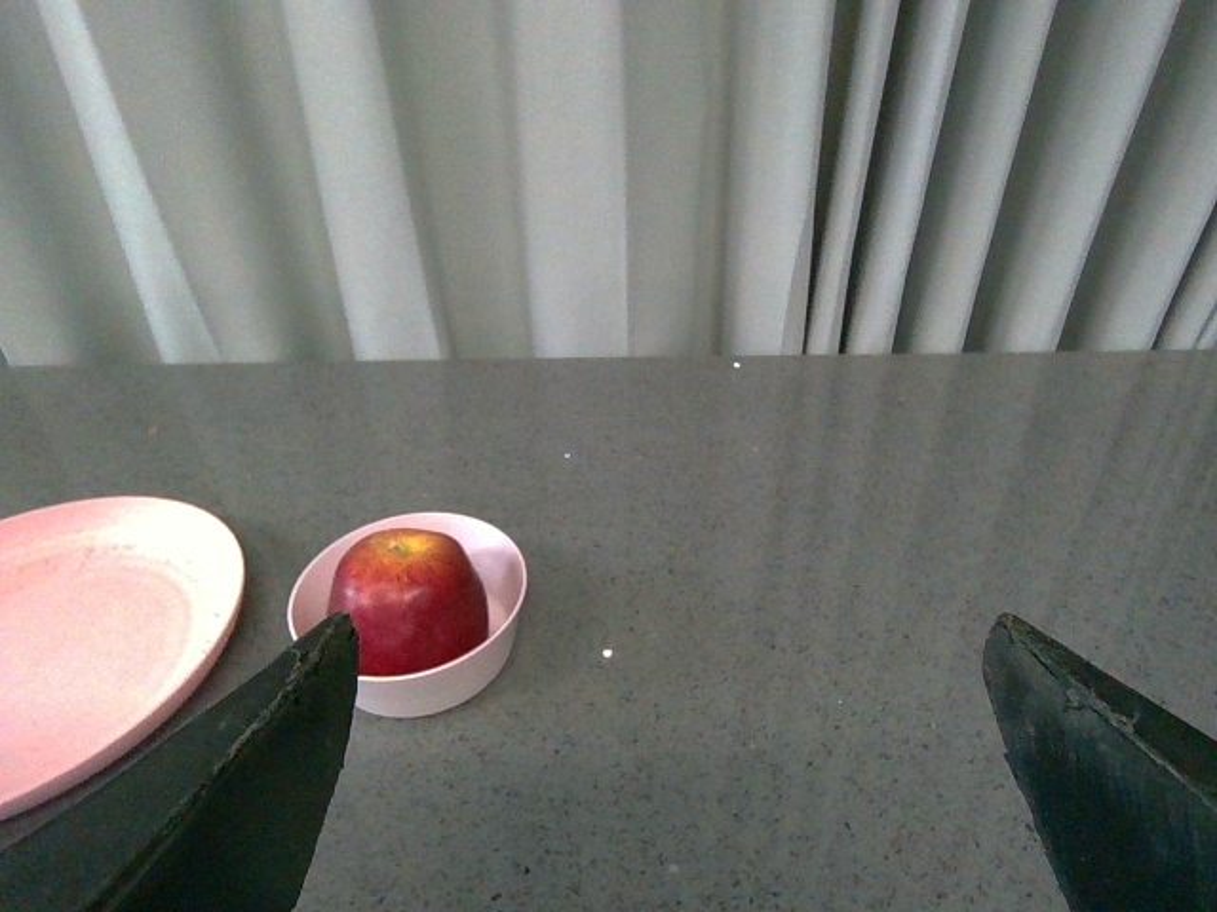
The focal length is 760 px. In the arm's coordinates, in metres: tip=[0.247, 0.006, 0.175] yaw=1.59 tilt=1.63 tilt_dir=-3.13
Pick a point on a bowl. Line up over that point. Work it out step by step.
Bowl: at (428, 692)
Going straight down, the gripper lands: below the picture
Gap right in the picture: about -0.097 m
Gap up in the picture: about 0.189 m
Picture right, in the arm's axes = (cos(yaw), sin(yaw)) = (cos(1.59), sin(1.59)) = (-0.019, 1.000)
Picture up, in the arm's axes = (-sin(yaw), cos(yaw)) = (-1.000, -0.019)
Move = gap right * picture right + gap up * picture up = -0.097 * (-0.019, 1.000) + 0.189 * (-1.000, -0.019) = (-0.187, -0.101) m
Goal = tip + move = (0.247, 0.006) + (-0.187, -0.101) = (0.060, -0.095) m
Length of the move = sqrt((-0.187)^2 + (-0.101)^2) = 0.213 m
Already lined up (within 0.02 m)? 0.213 >= 0.02, so no
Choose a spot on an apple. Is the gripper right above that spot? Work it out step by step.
Apple: at (407, 584)
Going straight down, the gripper lands: below the picture
Gap right in the picture: about -0.105 m
Gap up in the picture: about 0.208 m
Picture right, in the arm's axes = (cos(yaw), sin(yaw)) = (cos(1.59), sin(1.59)) = (-0.019, 1.000)
Picture up, in the arm's axes = (-sin(yaw), cos(yaw)) = (-1.000, -0.019)
Move = gap right * picture right + gap up * picture up = -0.105 * (-0.019, 1.000) + 0.208 * (-1.000, -0.019) = (-0.206, -0.109) m
Goal = tip + move = (0.247, 0.006) + (-0.206, -0.109) = (0.041, -0.103) m
Length of the move = sqrt((-0.206)^2 + (-0.109)^2) = 0.233 m
Lined up (within 0.02 m)? 0.233 >= 0.02, so no
